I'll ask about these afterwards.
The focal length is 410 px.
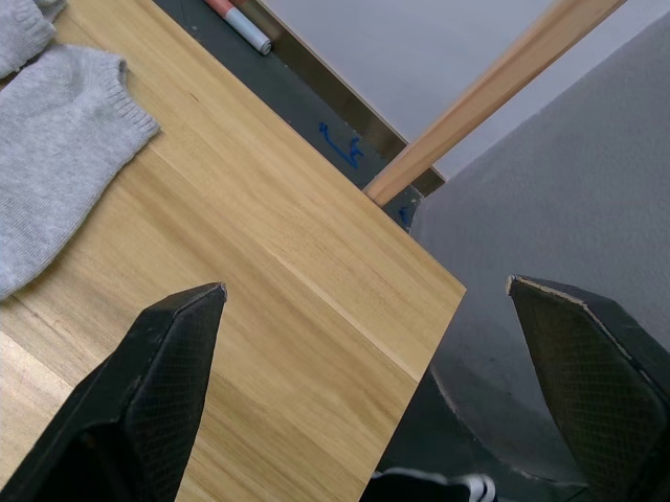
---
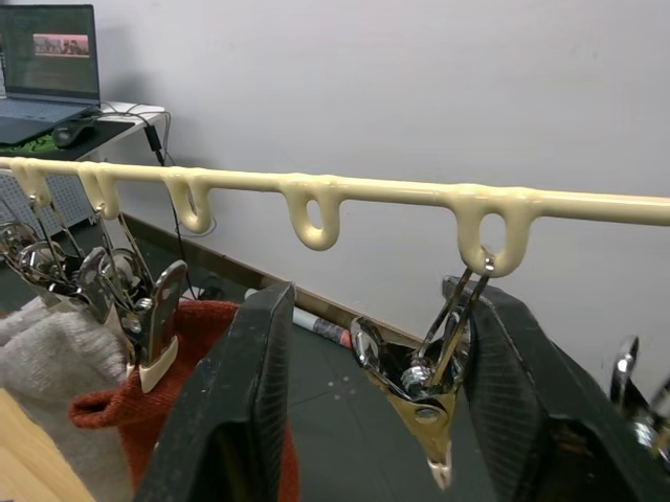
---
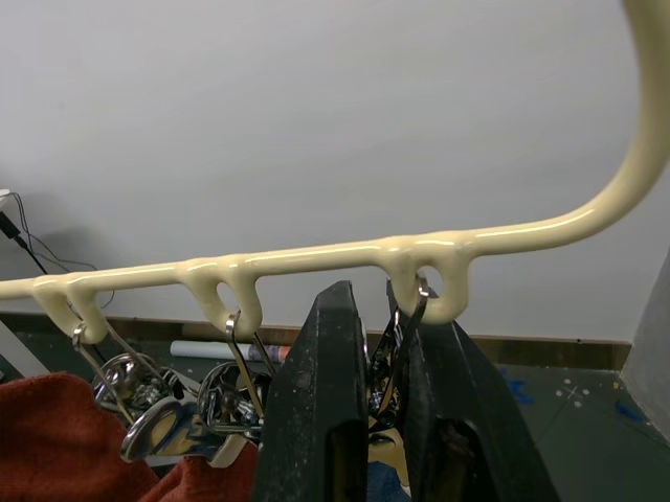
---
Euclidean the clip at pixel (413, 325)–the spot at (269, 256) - 1.2 inches
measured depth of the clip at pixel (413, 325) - 2.9 inches
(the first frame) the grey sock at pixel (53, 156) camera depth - 8.9 inches
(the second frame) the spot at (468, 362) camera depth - 3.5 inches
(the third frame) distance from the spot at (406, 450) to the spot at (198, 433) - 2.1 inches
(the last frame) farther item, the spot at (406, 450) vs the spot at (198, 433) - the spot at (198, 433)
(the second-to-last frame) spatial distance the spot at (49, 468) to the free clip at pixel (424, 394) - 13.5 inches
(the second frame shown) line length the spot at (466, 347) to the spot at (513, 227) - 1.2 inches
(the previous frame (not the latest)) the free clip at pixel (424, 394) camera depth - 3.7 inches
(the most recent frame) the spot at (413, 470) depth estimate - 2.8 inches
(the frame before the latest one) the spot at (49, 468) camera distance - 12.0 inches
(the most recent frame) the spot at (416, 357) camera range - 2.9 inches
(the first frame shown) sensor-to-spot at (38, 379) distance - 7.2 inches
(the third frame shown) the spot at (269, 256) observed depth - 3.1 inches
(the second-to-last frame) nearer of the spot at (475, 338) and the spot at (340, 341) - the spot at (475, 338)
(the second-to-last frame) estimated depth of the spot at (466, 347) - 3.7 inches
